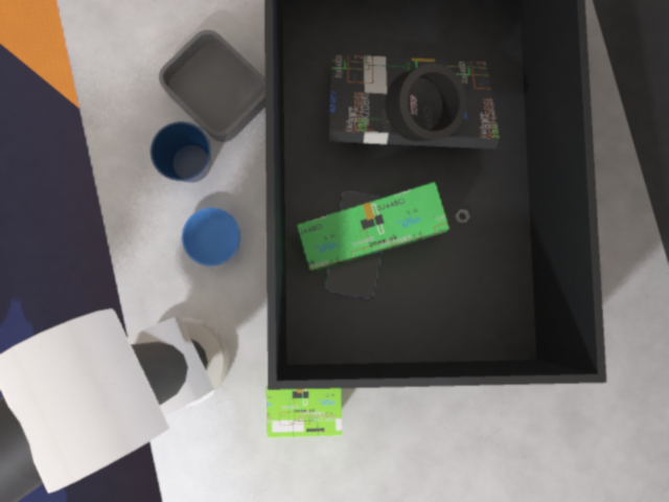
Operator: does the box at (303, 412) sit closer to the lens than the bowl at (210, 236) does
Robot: yes
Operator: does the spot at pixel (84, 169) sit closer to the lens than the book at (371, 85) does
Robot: no
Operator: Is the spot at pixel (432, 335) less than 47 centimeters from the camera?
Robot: no
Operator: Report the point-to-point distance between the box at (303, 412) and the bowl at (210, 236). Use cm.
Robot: 32.7
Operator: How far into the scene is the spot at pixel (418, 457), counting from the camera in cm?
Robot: 95.0
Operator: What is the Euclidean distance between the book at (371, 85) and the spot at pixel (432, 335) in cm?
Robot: 38.6
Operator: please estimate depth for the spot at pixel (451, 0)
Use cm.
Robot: 101.3
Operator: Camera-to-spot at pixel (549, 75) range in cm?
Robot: 89.0
